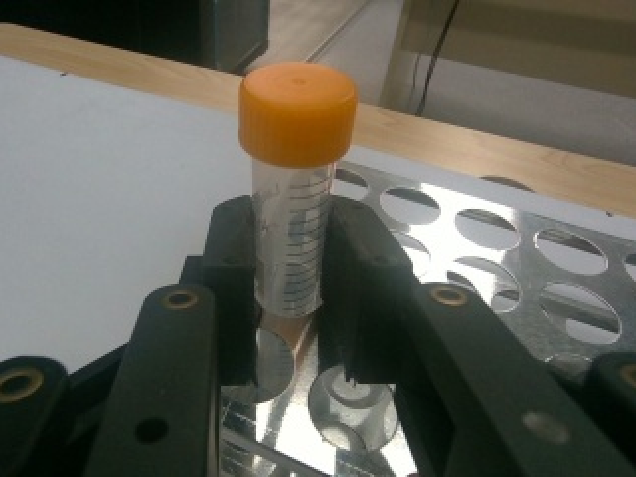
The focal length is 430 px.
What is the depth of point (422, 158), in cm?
31.6
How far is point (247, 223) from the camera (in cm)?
9.1
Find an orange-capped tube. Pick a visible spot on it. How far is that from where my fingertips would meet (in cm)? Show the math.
Where the fingertips would meet: at (291, 263), depth ≈ 11.2 cm
Orange-capped tube: at (297, 94), depth ≈ 6.9 cm
Ahead = object depth - fingertip depth = 6.9 - 11.2 = -4.3 cm
Right of the fingertips ≈ -0.3 cm
Down from the fingertips ≈ -2.9 cm
Distance = √(ahead² + right² + down²) = √((-4.3)² + (-0.3)² + (-2.9)²) = 5.2 cm
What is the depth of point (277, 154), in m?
0.07
